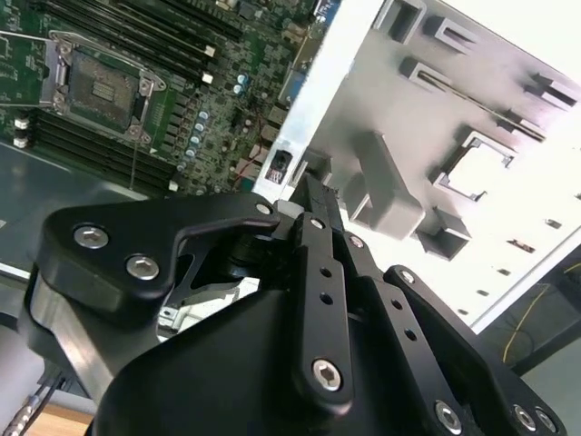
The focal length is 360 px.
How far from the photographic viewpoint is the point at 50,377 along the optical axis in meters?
0.45

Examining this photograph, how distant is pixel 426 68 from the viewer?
299mm

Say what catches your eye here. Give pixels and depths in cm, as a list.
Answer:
- cpu [477,166]: 35.1 cm
- black motherboard socket [101,86]: 32.4 cm

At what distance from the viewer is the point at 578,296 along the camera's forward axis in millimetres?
1408

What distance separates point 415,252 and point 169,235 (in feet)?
1.31

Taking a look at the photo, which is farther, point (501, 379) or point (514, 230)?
point (514, 230)

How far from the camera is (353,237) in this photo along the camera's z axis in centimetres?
12.9

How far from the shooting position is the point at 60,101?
1.080 feet

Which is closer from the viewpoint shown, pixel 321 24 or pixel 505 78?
pixel 321 24

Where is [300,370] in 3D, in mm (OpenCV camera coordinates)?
(2, 26, 61)

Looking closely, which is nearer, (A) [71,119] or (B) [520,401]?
(B) [520,401]

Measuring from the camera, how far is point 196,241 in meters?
0.09

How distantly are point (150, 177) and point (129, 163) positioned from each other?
25 mm

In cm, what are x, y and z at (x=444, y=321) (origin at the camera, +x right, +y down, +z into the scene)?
(4.4, 3.0, 10.1)

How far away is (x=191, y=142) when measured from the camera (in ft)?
1.16

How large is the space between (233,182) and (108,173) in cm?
13.1

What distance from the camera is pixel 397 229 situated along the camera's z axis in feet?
0.81

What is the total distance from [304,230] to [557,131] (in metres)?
0.37
